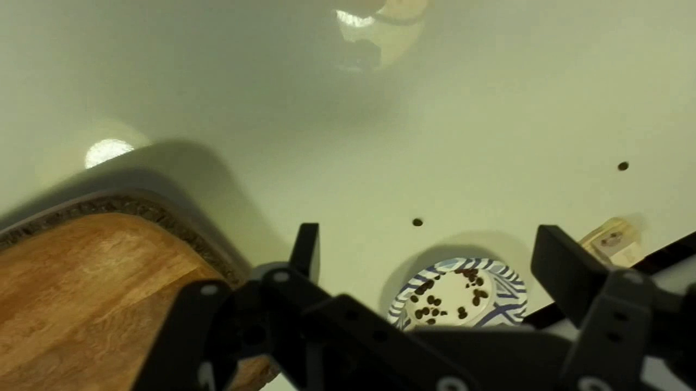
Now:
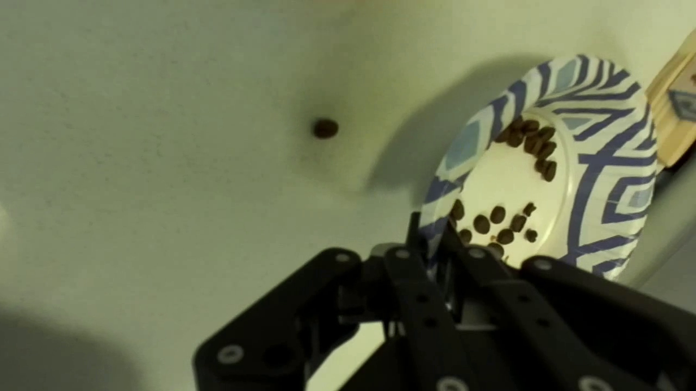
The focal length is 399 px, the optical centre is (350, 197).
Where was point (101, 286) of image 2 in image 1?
[323, 255]
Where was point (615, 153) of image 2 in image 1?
hidden
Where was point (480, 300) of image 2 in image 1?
on the gripper
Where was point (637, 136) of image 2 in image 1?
hidden
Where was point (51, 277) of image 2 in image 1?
hidden
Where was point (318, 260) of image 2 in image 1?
on the gripper
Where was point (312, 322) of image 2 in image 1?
on the gripper
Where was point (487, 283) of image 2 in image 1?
on the gripper
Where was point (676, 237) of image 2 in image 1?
hidden
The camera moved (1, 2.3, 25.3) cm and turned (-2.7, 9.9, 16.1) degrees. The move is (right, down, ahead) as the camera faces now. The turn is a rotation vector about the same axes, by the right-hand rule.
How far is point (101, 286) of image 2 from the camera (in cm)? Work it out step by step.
Same point in image 1: (323, 255)
Lens distortion: small
With the camera's turn undone = (323, 255) rotated by (2.7, -9.9, -16.1) degrees = (269, 252)
Disparity in x = 269 - 101 = 168 px
Pixels from centre = 269 - 350 = -81 px
Depth = (focal length * move right - pixels from centre * move ahead) / disparity = (399 * 1 - (-81) * 25.3) / 168 = (399 - (-2049.3)) / 168 = 2448.3 / 168 = 14.6 cm
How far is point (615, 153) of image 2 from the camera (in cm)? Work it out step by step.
Same point in image 1: hidden, so can't triangulate
Estimated depth ≈ 17.9 cm
